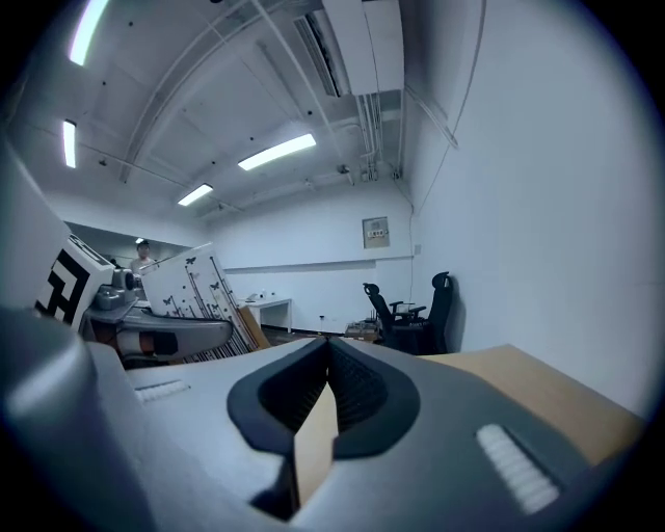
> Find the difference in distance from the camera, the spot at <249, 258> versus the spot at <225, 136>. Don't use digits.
One hundred seventy-two centimetres
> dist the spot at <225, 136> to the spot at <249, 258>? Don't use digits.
Two hundred fifty-one centimetres
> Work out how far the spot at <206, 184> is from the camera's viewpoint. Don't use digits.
Two hundred twelve centimetres
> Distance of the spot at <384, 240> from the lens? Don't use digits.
Two hundred fifty-four centimetres
